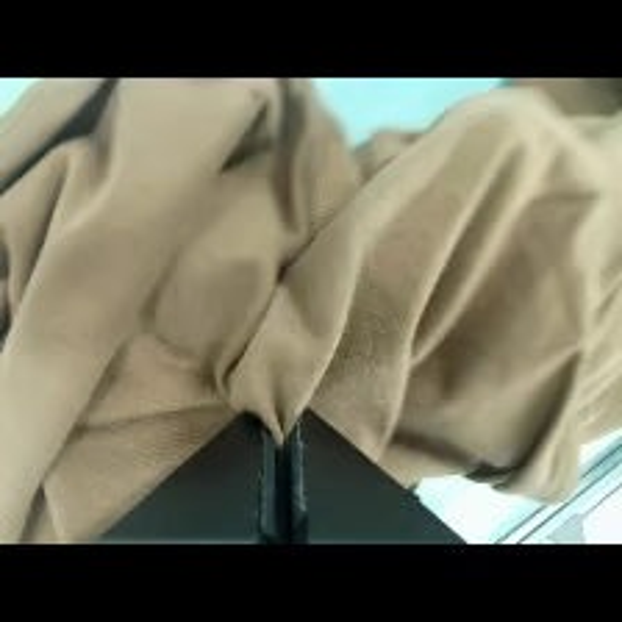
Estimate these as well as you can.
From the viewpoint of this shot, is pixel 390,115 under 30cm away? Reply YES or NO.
YES.
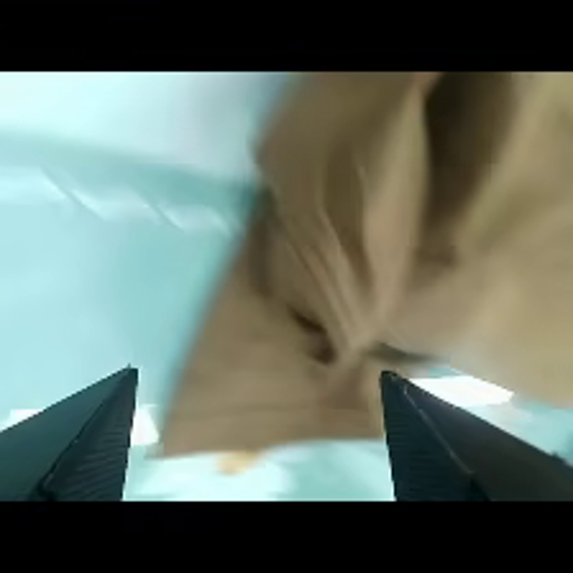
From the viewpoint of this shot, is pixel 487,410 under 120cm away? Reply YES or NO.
YES.
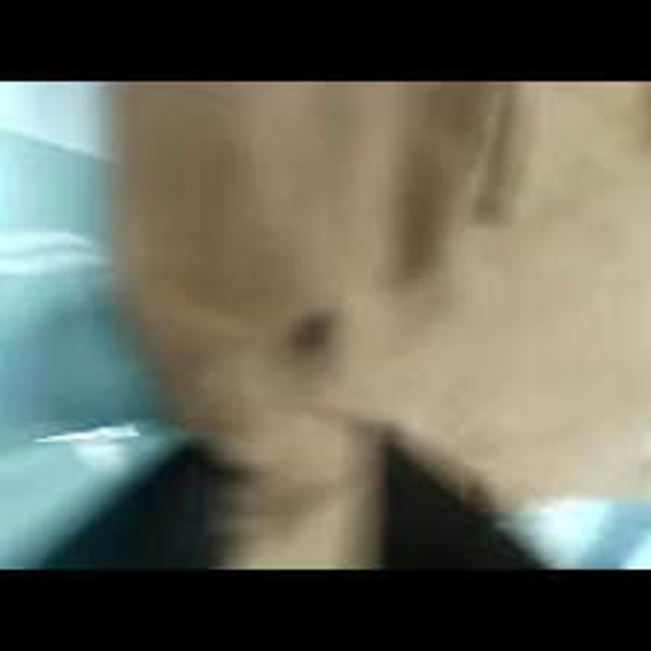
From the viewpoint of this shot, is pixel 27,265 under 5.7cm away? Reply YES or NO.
NO.
